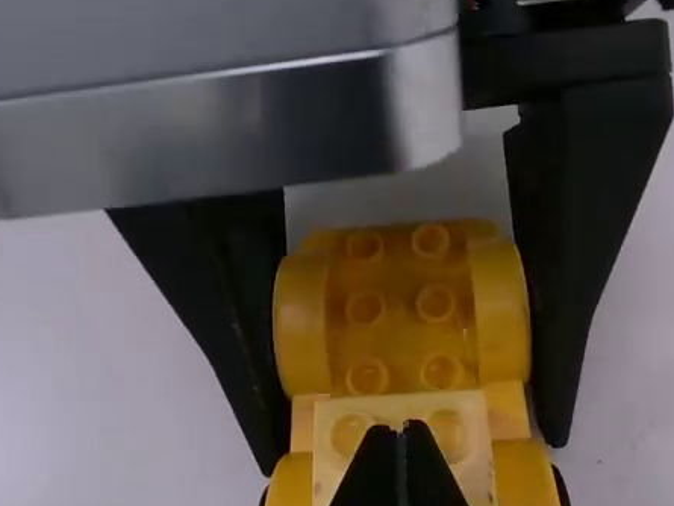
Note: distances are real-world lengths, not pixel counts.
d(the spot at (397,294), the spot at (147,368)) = 7.6 centimetres
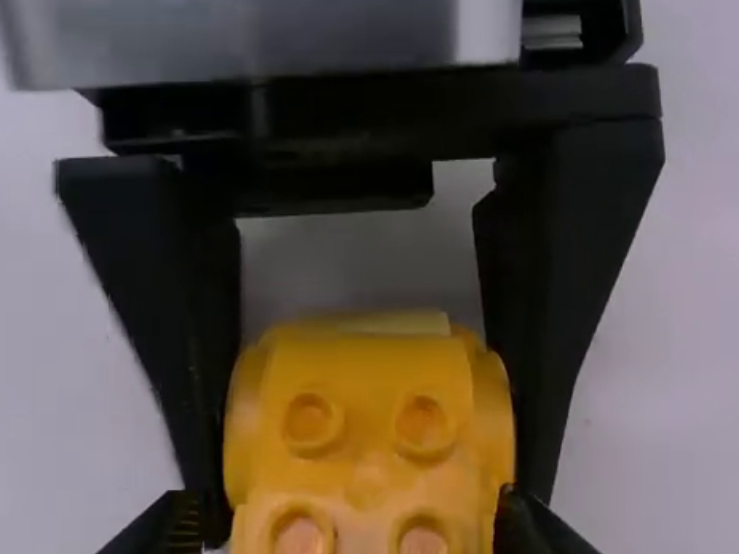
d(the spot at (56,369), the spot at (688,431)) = 15.5 centimetres
